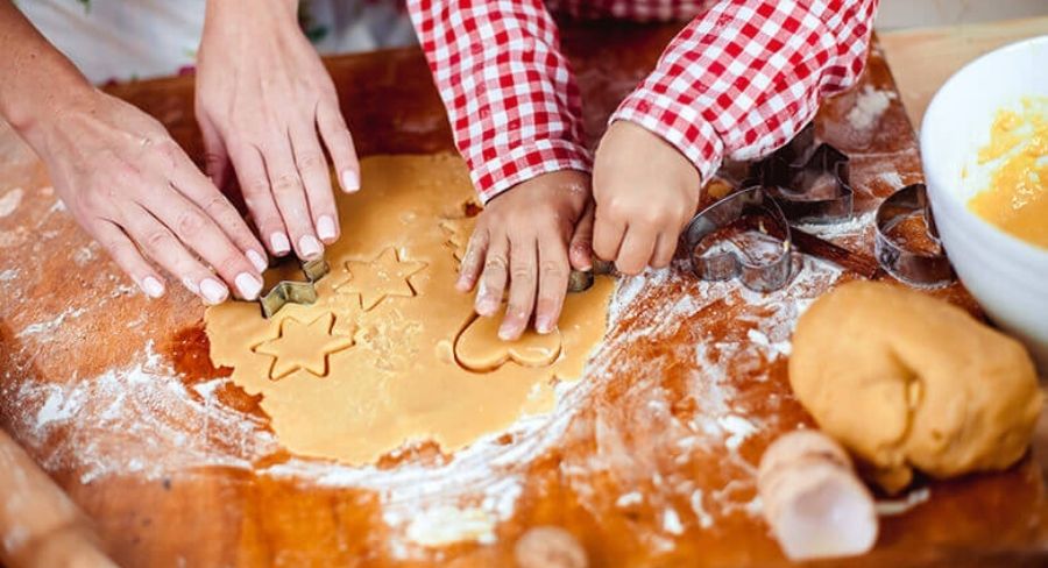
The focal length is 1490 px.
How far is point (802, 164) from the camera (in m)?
1.038
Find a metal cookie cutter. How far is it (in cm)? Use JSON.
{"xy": [731, 260], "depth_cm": 97.6}
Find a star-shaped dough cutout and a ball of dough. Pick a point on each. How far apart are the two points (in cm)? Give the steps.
Star-shaped dough cutout: at (303, 347), depth ≈ 97.5 cm
Ball of dough: at (913, 384), depth ≈ 82.6 cm
Gap across the image ≈ 36.1 cm
Depth gap = 97.5 − 82.6 = 14.9 cm
Distance = √(gap across the image² + depth gap²) = √(36.1² + 14.9²) = 39.1 cm
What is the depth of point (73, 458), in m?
0.942
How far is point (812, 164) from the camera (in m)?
1.036
